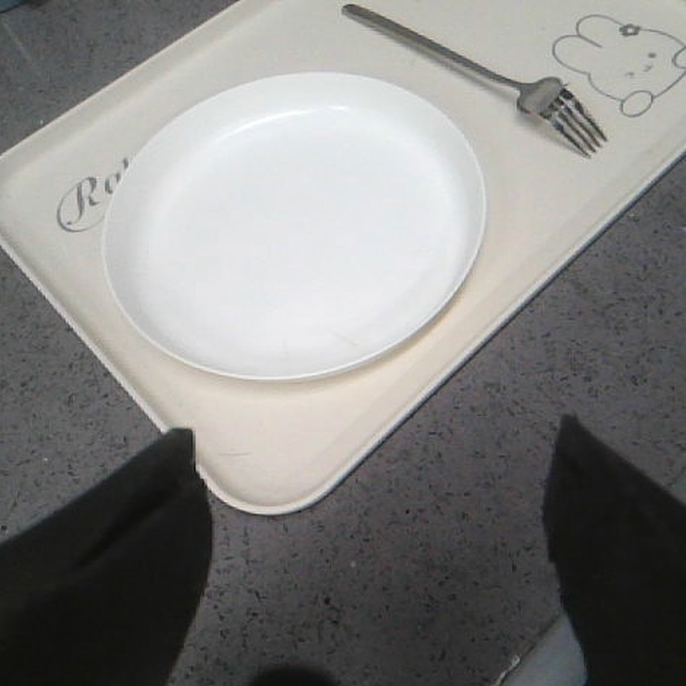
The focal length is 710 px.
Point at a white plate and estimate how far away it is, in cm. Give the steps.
Pixel: (292, 226)
Opposite edges: (105, 226), (483, 226)
Apparent span = 483 − 105 = 378 px
Physical span ≈ 18.6 cm
Distance = focal length × physical span / apparent span = 710 × 18.6 / 378 = 34.9 cm
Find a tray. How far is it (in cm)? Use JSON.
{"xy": [280, 441], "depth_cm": 30.5}
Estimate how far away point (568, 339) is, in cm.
31.8
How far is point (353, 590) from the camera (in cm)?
27.2
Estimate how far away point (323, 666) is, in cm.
25.9
